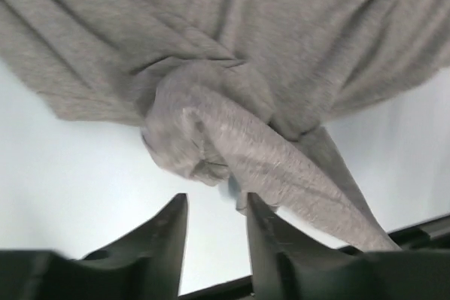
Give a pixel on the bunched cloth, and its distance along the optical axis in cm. (239, 72), 26.8 cm
